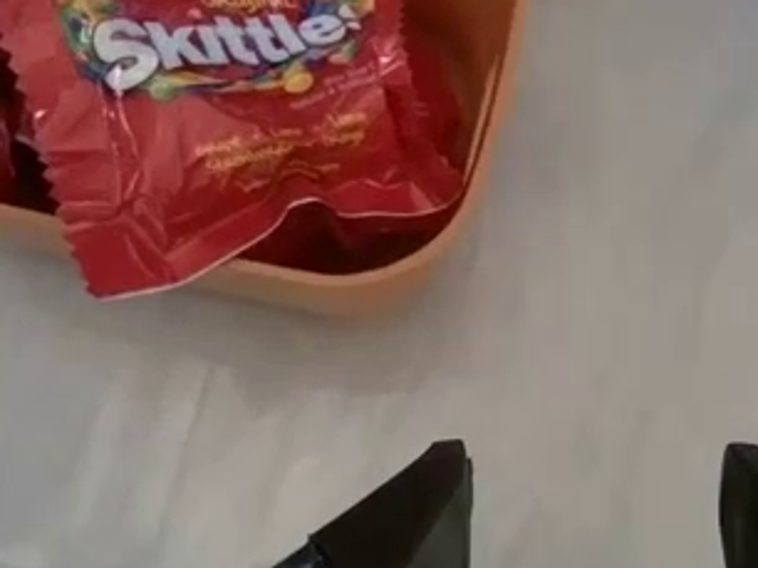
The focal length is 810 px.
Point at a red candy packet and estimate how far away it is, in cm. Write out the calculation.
Location: (211, 58)
Endpoints: (35, 138), (405, 53)
Apparent size = √((405 - 35)² + (138 - 53)²) = 380 px
Real size ≈ 7.2 cm
Depth = focal length · real size / apparent size = 810 · 7.2 / 380 = 15.3 cm
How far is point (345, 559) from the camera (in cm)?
7.2
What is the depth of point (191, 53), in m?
0.154
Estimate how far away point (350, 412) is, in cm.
21.0
